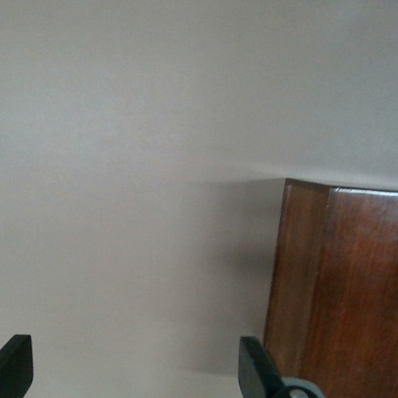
end effector approach offset of the box near 363,301 (meters): 0.287
fingertip-to-box near 363,301 lateral offset (meters): right by 0.279
